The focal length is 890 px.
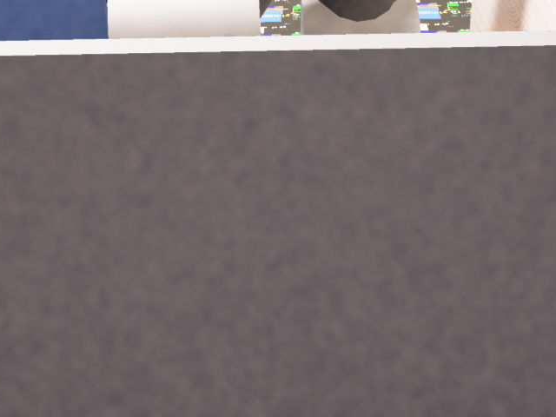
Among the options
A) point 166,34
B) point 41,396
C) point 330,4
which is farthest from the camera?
point 330,4

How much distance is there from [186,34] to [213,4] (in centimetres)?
3.1

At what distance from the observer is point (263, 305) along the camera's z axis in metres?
0.533

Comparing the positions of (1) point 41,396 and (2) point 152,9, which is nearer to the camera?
(1) point 41,396

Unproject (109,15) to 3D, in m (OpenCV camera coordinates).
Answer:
(-0.127, -0.146, 0.676)

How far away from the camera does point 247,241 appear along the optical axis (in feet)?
1.668

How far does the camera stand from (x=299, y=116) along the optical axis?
46.6cm

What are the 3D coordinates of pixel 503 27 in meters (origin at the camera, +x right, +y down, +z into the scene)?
(0.273, -0.219, 1.071)

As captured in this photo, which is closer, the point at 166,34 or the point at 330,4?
the point at 166,34

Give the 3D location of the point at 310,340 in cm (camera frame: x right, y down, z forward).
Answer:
(2.0, 8.1, 54.6)

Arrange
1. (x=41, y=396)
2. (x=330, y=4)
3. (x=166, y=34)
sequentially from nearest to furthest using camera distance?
(x=41, y=396) < (x=166, y=34) < (x=330, y=4)

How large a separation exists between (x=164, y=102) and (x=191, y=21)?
8.99 inches

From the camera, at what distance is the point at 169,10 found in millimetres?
676

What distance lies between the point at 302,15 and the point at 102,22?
0.675 feet

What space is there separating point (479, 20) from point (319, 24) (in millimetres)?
434

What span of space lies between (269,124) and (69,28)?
1.313 ft

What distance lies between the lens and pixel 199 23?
0.675 m

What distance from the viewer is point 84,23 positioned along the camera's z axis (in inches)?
31.56

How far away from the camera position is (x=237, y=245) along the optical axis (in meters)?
0.510

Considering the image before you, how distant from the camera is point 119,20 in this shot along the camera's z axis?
67.5cm

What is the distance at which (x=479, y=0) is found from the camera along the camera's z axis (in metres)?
1.225

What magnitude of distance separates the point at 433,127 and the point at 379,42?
0.176 ft
